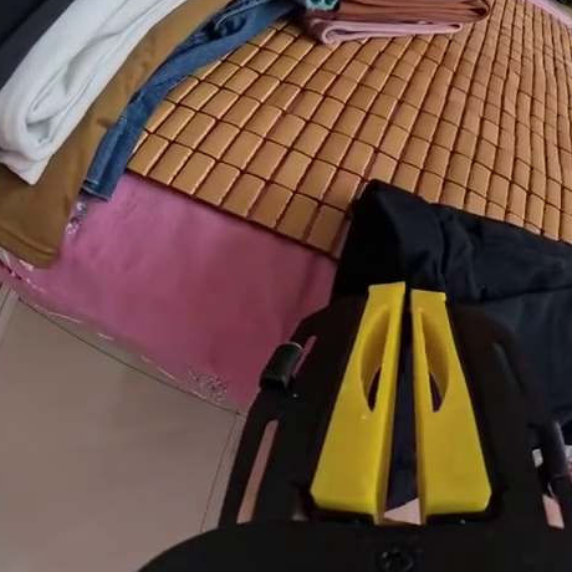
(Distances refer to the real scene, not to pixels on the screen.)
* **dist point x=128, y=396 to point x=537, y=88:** 110.3 cm.
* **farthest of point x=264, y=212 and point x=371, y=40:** Point x=371, y=40.
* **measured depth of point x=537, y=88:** 44.0 cm.
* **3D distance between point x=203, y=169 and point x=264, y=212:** 7.9 cm.
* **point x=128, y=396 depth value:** 84.1 cm.
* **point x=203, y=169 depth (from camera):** 34.0 cm.
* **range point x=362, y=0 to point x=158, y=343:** 45.7 cm.
